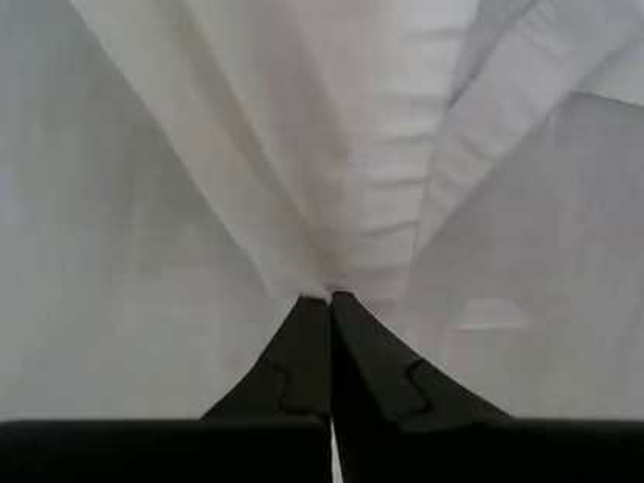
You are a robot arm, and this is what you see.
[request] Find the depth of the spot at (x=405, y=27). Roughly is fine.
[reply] ~0.12m
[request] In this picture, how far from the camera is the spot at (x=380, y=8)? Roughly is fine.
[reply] ~0.12m
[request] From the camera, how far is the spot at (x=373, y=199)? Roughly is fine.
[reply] ~0.13m
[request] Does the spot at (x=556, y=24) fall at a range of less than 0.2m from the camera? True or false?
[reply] true
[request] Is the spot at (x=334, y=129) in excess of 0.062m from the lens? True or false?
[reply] true
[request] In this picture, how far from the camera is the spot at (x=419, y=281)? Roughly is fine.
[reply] ~0.14m
